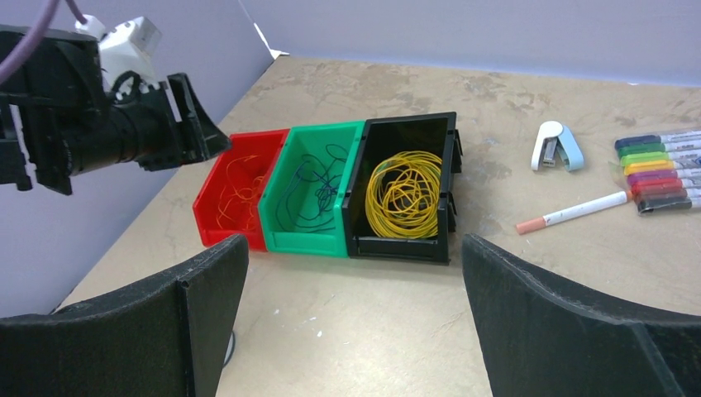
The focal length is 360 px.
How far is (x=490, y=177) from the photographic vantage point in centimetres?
46.3

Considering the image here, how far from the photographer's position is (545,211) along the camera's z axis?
1.352 ft

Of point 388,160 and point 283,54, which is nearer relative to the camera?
point 388,160

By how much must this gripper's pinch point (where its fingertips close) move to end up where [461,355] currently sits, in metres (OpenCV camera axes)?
(0.107, 0.137, 0.212)

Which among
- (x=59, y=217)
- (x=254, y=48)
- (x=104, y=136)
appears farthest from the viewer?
(x=254, y=48)

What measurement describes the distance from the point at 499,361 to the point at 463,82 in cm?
54.5

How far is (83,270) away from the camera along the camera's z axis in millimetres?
685

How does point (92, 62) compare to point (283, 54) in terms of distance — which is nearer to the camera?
point (92, 62)

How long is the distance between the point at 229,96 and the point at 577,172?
28.43 inches

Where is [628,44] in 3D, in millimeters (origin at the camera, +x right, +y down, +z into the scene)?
(340, -200, 444)

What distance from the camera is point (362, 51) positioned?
2.324 ft

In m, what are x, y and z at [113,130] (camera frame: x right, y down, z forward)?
(-0.231, -0.070, 0.336)

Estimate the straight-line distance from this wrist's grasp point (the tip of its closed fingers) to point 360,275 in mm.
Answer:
311

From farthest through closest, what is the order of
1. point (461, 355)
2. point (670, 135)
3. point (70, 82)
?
point (670, 135), point (461, 355), point (70, 82)

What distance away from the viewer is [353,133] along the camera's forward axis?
499mm

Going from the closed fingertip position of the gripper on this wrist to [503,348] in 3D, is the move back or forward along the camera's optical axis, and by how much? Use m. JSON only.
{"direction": "back", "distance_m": 0.041}

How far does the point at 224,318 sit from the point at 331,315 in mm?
327

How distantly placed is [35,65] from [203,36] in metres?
0.535

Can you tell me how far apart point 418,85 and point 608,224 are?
0.362m

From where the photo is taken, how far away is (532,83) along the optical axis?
52.5cm

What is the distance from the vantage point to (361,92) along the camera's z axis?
65.6 cm

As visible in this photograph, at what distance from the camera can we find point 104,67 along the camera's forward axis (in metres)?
0.365

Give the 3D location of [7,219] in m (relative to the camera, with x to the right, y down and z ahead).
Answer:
(-0.569, 0.025, 0.578)

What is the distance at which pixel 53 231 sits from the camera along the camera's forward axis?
2.071ft

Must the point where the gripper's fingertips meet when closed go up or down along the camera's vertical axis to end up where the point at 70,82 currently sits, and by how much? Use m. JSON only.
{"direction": "up", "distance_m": 0.115}

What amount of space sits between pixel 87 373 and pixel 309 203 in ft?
1.572
